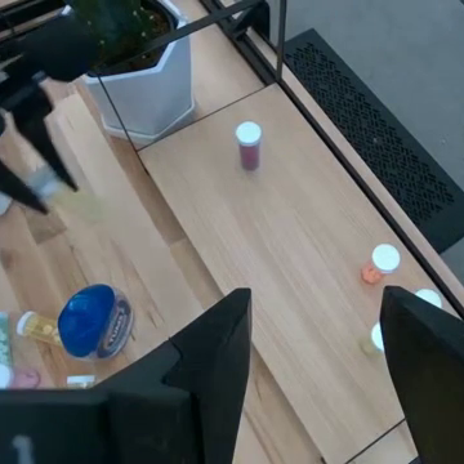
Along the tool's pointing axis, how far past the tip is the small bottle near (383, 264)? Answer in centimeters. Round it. Around 27 cm
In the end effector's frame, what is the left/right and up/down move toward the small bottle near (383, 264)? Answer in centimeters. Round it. Right by 9 cm, down by 11 cm
